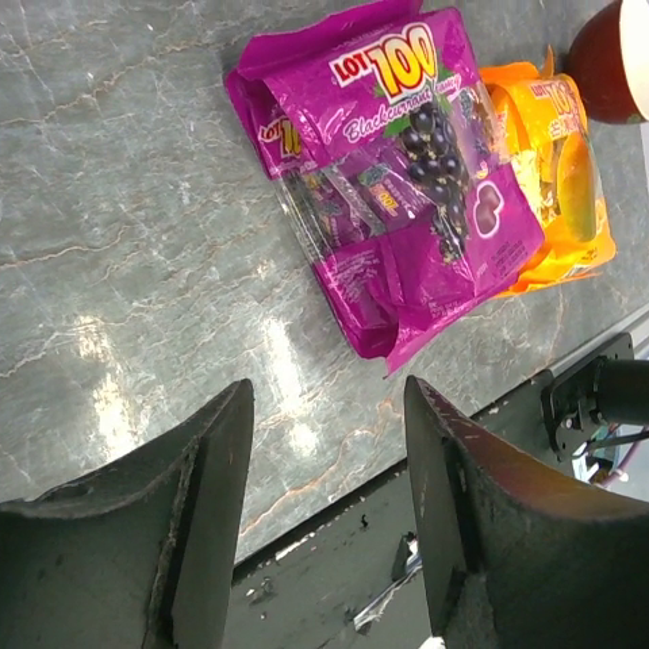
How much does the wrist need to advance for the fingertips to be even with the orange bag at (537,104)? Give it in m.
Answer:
0.247
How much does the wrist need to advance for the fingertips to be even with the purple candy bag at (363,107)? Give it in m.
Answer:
0.155
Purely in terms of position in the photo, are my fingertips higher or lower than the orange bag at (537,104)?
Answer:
lower
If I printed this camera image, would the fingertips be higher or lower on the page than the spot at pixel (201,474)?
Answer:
higher
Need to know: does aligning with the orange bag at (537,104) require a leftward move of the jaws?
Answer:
no
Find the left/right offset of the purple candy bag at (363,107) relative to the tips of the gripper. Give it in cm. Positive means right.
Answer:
1.6
